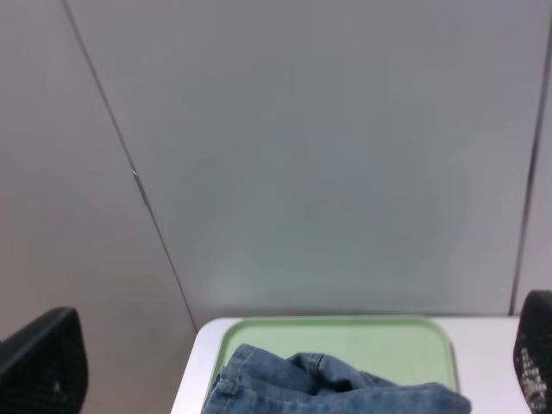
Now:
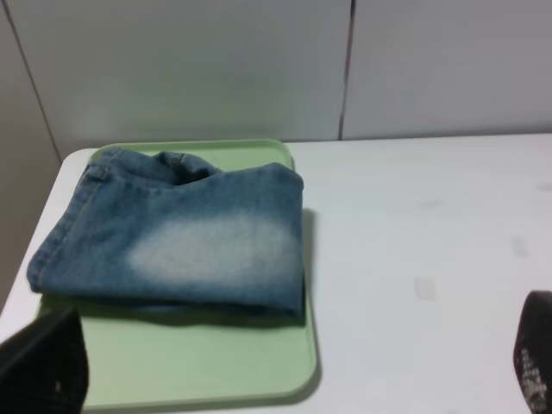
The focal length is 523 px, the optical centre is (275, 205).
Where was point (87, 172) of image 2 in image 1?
[217, 386]
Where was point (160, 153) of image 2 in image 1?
[296, 356]
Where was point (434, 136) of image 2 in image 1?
out of view
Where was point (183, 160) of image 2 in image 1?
[321, 366]
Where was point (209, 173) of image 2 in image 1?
[352, 386]
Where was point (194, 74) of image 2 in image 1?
[332, 249]
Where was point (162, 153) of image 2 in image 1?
[298, 356]
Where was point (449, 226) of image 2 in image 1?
out of view
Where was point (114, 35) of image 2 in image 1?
[246, 216]
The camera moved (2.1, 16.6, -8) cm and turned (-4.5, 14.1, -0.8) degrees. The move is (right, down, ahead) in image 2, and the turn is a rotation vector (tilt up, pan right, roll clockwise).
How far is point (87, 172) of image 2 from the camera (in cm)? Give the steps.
In image 1: (217, 386)
Lens distortion: small
With the camera's turn undone = (217, 386) rotated by (4.5, -14.1, 0.8) degrees = (81, 349)
Shift in y = 349 - 172 = 177 px
Pixels from centre = 349 - 205 = 144 px
Depth = (focal length × move down - pixels from centre × move ahead) / shift = (523 × 16.6 - 144 × (-8)) / 177 = (8681.8 - (-1152)) / 177 = 9833.8 / 177 = 55.6 cm
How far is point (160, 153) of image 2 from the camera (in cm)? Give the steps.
In image 1: (296, 356)
Lens distortion: small
With the camera's turn undone = (296, 356) rotated by (4.5, -14.1, 0.8) degrees = (165, 314)
Shift in y = 314 - 153 = 161 px
Pixels from centre = 314 - 205 = 109 px
Depth = (focal length × move down - pixels from centre × move ahead) / shift = (523 × 16.6 - 109 × (-8)) / 161 = (8681.8 - (-872)) / 161 = 9553.8 / 161 = 59.3 cm
